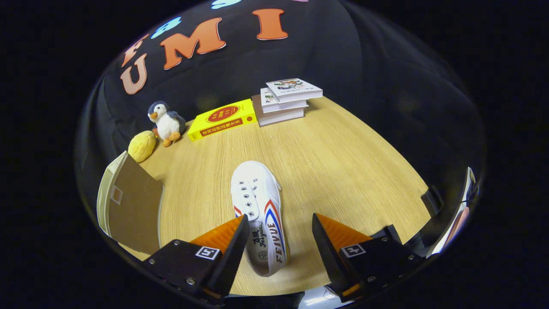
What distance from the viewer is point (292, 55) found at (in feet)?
1.773

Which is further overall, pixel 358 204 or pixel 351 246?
pixel 358 204

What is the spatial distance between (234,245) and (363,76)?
1.027m

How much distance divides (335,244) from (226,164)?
0.322 meters

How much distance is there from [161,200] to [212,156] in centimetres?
22.1

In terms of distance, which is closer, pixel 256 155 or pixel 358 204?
pixel 358 204

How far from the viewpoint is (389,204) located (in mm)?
195

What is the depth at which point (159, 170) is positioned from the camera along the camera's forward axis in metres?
0.375

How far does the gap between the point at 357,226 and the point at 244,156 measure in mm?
310

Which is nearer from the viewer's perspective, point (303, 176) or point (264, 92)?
point (303, 176)

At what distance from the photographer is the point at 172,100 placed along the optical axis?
57.6cm

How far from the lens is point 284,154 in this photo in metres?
0.340

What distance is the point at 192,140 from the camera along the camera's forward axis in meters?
0.452

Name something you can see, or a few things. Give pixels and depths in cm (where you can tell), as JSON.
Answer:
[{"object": "small plush penguin", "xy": [166, 122], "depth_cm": 43.2}, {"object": "round yellow plush ball", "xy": [142, 146]}, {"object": "light wooden table", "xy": [343, 171], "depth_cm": 27.3}, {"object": "thick yellow book", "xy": [223, 119], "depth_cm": 45.9}]

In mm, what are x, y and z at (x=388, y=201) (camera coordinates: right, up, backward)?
(211, -90, -201)

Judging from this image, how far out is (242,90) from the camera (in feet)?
2.170

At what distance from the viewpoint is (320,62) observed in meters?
0.580

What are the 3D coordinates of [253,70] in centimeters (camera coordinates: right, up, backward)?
(-13.3, 53.3, -58.2)
